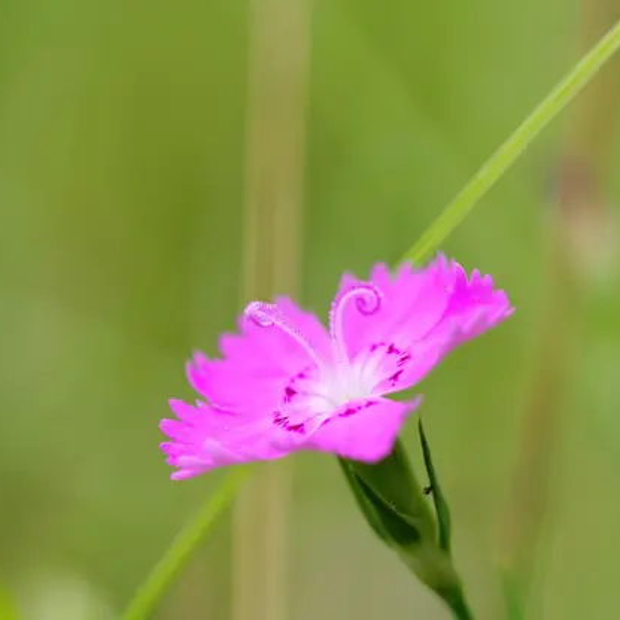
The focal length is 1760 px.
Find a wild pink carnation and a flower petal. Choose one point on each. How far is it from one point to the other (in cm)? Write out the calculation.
Wild pink carnation: pixel (327, 368), depth ≈ 12.2 cm
Flower petal: pixel (258, 362), depth ≈ 12.4 cm
Gap in the image plane ≈ 0.5 cm
Depth gap = 12.4 - 12.2 = 0.2 cm
Distance = sqrt(gap in the image plane^2 + depth gap^2) = sqrt(0.5^2 + 0.2^2) = 0.5 cm
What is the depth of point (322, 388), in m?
0.120
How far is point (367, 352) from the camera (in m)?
0.121
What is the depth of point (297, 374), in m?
0.123
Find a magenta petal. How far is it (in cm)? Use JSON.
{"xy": [364, 429], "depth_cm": 10.3}
